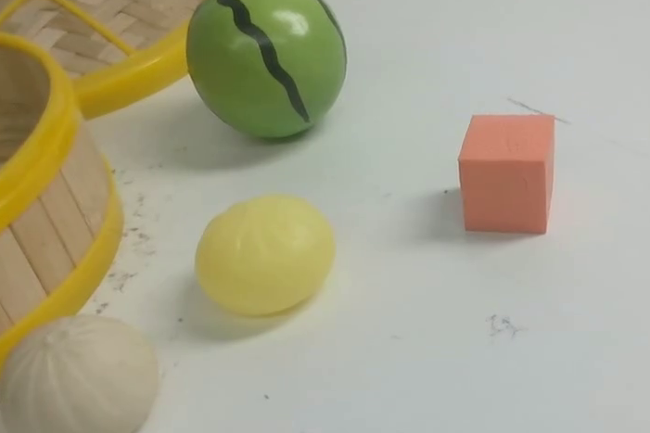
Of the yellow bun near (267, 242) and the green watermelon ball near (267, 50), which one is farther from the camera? The green watermelon ball.
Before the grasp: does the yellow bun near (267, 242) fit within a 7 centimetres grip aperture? Yes.
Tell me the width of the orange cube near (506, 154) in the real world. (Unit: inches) Around 1.4 inches.
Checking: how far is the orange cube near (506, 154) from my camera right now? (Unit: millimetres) Around 317 millimetres.
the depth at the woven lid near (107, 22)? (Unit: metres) Around 0.488 metres.
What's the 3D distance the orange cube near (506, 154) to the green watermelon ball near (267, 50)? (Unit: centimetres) Around 12.3 centimetres.
